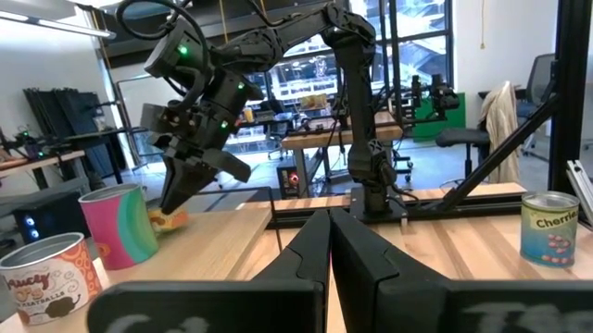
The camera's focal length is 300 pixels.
[request] please estimate depth for the spot at (427,116)
[reply] Approx. 207 cm.
[request] please estimate depth for the spot at (533,95)
[reply] Approx. 330 cm.
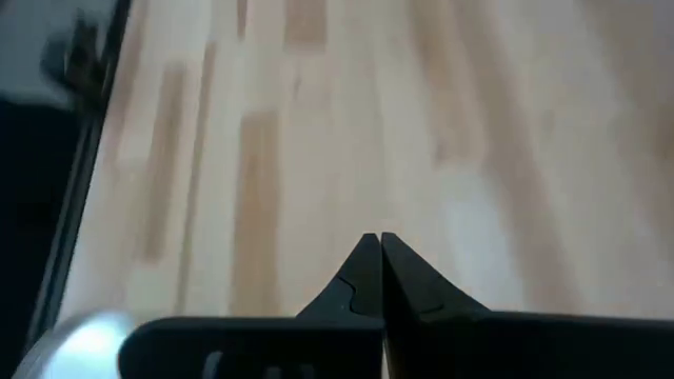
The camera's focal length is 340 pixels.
[request] please estimate depth for the spot at (74,176)
[reply] Approx. 34 cm.
[request] please estimate depth for the spot at (444,159)
[reply] Approx. 30 cm.
